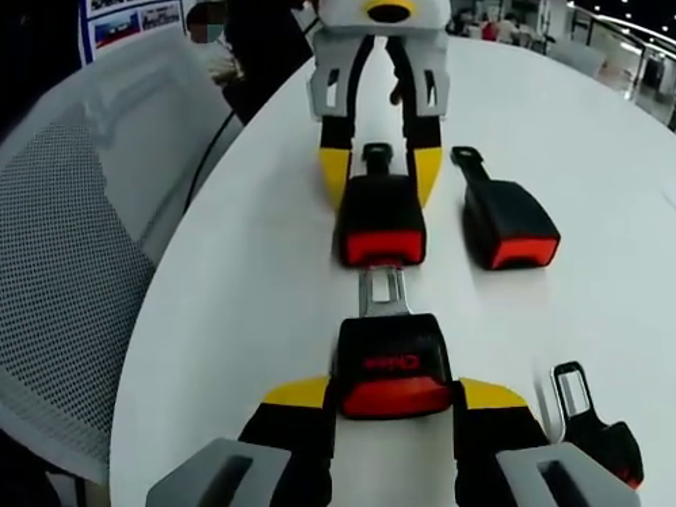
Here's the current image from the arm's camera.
Tell me how far into the scene the spot at (205, 376) sits, measured from the camera. Tell me briefly. Roughly 145 millimeters from the viewpoint.
Tell me how far into the scene the spot at (604, 349) sits, measured from the camera. Tell me briefly. Roughly 112 millimeters from the viewpoint.
Tell me how far into the scene the spot at (381, 136) sits, measured from the camera. Tell me briefly. Roughly 300 millimeters from the viewpoint.
Tell me how far into the scene the spot at (197, 399) sits, measured from the camera. Tell me briefly. Roughly 135 millimeters from the viewpoint.
Tell me how far into the scene the spot at (462, 286) sits, measured from the camera. Tell me briefly. Roughly 163 millimeters from the viewpoint.
Tell me how far into the scene the spot at (346, 468) sits, measured from the camera. Tell me briefly. Roughly 107 millimeters from the viewpoint.
In this picture, how far from the camera is the spot at (474, 204)? Tell me briefly. The camera is 178 millimeters from the spot at (474, 204).
